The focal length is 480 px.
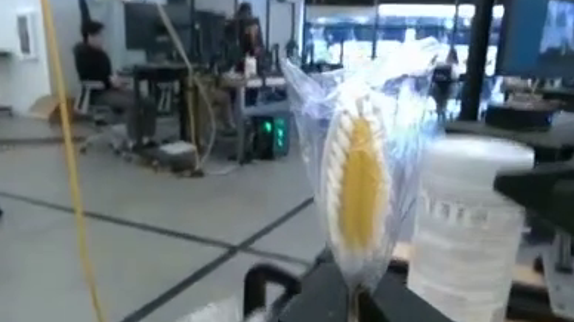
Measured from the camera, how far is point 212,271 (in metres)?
2.562

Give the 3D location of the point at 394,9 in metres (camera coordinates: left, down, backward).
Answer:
(-1.147, -1.606, -5.185)

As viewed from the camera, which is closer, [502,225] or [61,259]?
[502,225]

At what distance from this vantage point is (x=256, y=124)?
15.727 feet

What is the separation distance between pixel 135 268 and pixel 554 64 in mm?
2223

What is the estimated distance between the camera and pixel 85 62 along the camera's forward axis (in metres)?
4.944

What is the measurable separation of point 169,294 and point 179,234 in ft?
2.600

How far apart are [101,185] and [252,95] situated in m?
1.687

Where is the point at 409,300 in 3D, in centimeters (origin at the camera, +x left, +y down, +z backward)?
(-2.2, 2.5, -8.2)

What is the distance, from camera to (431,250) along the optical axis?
0.468 meters

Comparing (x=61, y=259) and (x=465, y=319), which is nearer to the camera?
(x=465, y=319)

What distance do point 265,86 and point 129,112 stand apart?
1.335 meters

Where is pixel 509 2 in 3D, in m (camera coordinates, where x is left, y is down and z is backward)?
(-0.449, -0.319, -0.969)

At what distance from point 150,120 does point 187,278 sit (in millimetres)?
2503

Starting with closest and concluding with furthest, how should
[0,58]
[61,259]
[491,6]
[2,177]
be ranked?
[491,6], [61,259], [2,177], [0,58]

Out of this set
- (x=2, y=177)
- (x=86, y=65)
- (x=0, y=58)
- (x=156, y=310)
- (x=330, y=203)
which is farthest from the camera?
(x=0, y=58)

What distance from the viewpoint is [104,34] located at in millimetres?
4826

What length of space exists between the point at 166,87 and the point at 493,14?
12.968ft

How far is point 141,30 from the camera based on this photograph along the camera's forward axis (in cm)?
453.6

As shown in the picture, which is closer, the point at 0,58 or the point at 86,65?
the point at 86,65

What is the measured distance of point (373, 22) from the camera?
5.185m

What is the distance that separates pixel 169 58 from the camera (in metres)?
4.660

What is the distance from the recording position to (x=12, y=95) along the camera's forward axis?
19.634 feet
